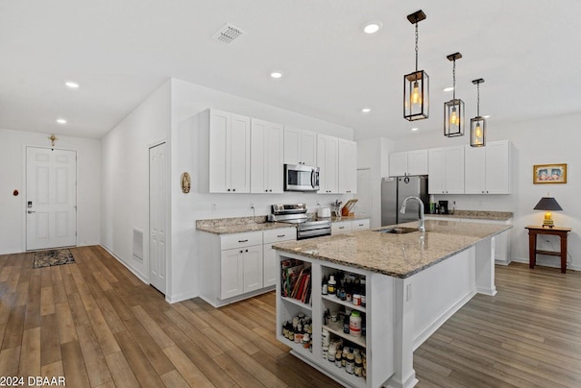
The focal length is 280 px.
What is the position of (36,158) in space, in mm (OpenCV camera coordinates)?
(-5793, -798, 6629)

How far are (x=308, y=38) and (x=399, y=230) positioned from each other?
227cm

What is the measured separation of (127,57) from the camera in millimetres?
3047

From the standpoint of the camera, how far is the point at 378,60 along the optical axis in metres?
3.06

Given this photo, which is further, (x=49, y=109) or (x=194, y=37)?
(x=49, y=109)

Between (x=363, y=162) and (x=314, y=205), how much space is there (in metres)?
2.62

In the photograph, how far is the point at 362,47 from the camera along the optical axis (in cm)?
279

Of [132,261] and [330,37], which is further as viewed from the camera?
[132,261]

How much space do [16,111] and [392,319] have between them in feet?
21.9

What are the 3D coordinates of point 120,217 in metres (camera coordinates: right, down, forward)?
(-3.32, 0.46, 5.66)

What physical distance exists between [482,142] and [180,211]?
3695mm

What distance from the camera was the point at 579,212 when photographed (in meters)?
4.85

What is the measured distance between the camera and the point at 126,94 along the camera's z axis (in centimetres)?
419

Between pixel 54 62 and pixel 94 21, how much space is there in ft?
4.09

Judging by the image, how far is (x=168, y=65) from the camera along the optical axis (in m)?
3.23

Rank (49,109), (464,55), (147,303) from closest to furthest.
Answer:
(464,55)
(147,303)
(49,109)

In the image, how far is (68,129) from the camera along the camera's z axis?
20.8 ft

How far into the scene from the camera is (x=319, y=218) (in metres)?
5.06

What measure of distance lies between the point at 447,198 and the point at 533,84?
3.14 m

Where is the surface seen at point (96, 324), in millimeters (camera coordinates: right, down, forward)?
(-1988, 1337, 2968)

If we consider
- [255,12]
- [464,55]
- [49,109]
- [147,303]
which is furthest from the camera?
[49,109]

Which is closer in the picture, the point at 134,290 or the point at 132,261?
the point at 134,290

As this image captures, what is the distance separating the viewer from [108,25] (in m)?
2.48
